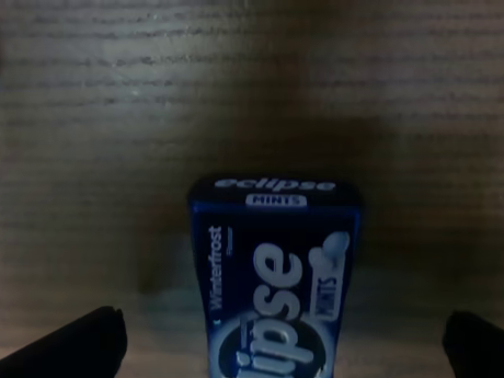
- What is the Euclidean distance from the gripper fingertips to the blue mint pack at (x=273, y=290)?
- Roughly 2.3 centimetres.
